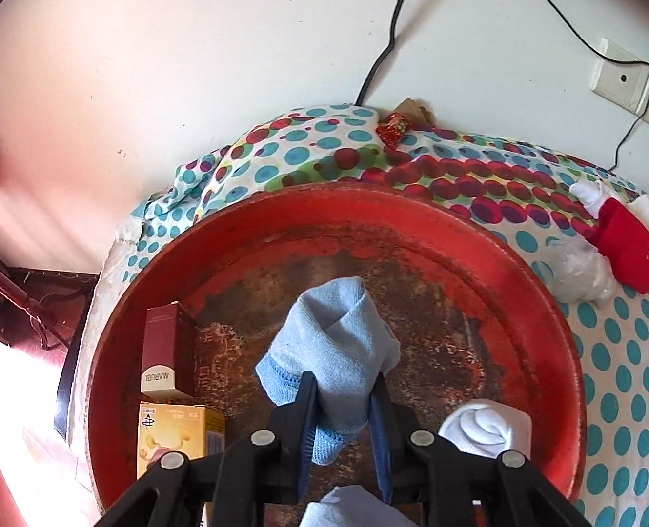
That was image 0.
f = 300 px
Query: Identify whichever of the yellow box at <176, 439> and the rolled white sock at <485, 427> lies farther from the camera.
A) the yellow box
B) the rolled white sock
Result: A
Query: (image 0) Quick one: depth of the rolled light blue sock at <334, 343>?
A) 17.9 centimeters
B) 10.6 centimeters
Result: B
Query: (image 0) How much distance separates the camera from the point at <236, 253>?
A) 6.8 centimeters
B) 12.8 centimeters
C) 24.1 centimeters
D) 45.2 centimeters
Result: C
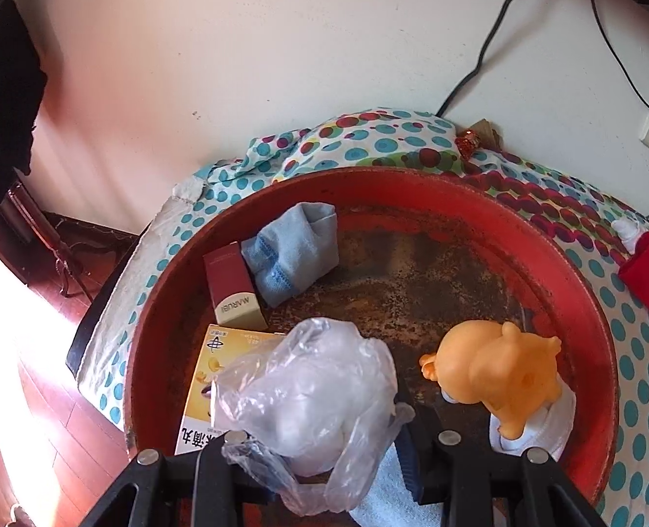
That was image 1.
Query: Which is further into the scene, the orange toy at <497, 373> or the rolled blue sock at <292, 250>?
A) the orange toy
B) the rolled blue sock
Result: B
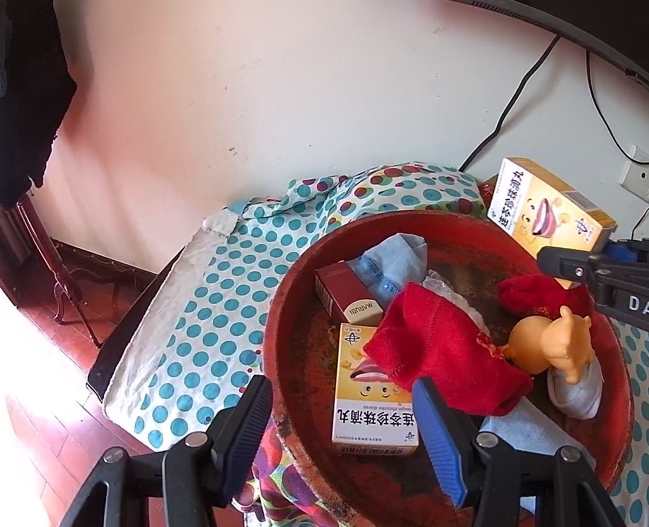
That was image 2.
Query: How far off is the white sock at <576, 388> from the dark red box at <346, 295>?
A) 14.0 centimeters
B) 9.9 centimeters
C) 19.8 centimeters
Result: C
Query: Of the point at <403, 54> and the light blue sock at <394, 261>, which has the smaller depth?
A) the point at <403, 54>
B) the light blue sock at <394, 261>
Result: B
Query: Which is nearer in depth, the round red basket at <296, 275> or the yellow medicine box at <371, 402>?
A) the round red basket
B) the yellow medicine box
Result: B
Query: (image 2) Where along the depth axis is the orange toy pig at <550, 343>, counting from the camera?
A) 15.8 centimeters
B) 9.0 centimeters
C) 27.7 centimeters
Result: A
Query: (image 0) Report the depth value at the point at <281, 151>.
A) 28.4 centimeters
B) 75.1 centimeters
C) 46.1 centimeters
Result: A
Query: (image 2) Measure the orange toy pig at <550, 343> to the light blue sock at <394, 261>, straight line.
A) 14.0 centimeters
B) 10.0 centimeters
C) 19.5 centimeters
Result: A
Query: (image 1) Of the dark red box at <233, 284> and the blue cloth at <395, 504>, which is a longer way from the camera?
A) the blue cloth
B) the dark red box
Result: B
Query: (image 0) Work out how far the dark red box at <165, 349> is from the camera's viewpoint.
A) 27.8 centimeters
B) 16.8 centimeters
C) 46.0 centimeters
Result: B
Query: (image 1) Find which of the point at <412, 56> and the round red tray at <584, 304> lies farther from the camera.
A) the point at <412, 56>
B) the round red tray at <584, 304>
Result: A
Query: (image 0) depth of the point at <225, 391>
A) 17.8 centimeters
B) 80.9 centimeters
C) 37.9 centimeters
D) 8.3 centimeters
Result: A
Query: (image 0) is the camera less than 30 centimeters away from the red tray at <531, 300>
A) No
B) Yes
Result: B
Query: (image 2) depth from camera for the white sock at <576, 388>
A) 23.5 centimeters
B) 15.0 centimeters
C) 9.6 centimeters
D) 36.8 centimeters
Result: B
